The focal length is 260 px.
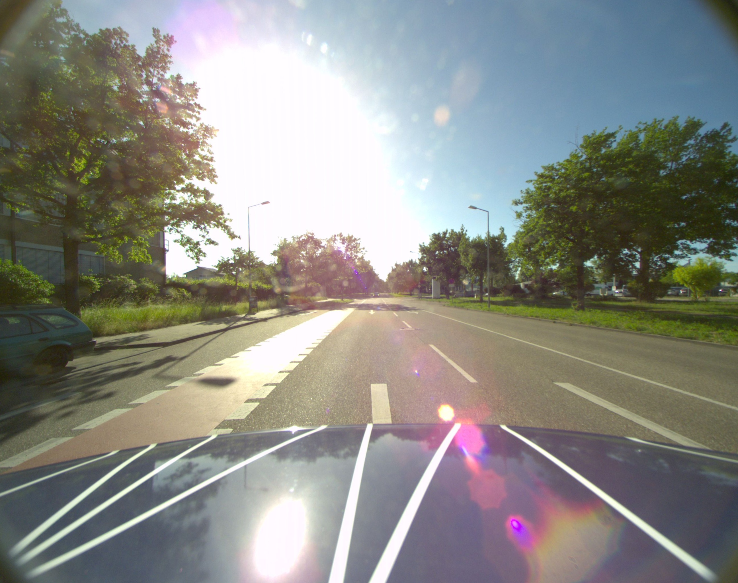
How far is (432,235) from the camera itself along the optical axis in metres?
39.1

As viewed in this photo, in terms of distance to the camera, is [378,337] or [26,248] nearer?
[378,337]

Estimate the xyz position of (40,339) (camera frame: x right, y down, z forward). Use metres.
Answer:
(-6.81, 0.93, 5.34)

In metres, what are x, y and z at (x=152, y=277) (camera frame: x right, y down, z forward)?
(-20.07, -1.57, 23.85)

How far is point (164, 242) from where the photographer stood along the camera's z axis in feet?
82.6

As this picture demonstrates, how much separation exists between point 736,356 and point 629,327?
3.30 m

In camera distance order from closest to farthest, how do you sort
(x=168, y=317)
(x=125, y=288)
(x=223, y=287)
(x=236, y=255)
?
(x=168, y=317) → (x=125, y=288) → (x=236, y=255) → (x=223, y=287)

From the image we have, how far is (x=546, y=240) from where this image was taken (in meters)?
14.0

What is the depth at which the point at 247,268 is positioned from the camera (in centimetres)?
2330

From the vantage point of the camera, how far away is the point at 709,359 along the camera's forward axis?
6.58 meters

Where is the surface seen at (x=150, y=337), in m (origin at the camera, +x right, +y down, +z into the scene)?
(-8.45, 1.66, 9.95)

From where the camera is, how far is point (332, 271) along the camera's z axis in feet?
122

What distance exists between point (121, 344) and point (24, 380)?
3.37m

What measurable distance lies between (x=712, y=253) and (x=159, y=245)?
40449 millimetres

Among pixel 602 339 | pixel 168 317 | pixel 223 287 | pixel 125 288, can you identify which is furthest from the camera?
pixel 223 287

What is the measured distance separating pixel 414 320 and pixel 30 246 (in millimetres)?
23063

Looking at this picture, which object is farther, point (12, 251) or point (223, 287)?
point (223, 287)

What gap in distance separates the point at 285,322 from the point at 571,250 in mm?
17867

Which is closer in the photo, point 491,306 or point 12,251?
point 12,251

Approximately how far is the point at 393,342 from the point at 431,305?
78.9 ft

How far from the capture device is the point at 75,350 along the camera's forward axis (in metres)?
5.98

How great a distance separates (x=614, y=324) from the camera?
447 inches

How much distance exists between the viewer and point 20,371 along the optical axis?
4.98m
